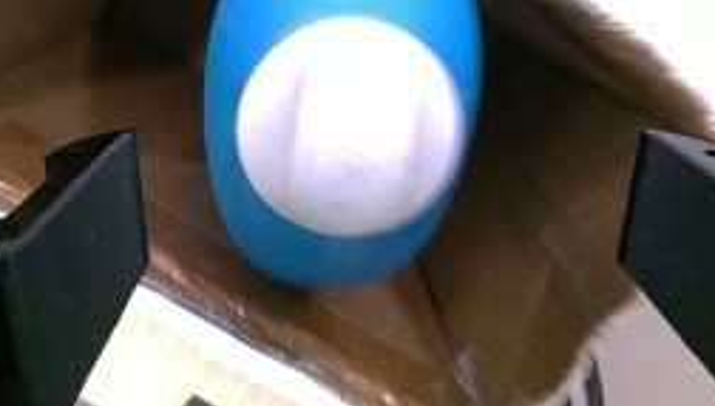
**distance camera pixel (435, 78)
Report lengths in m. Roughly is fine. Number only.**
0.10

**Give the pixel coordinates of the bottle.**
(344, 149)

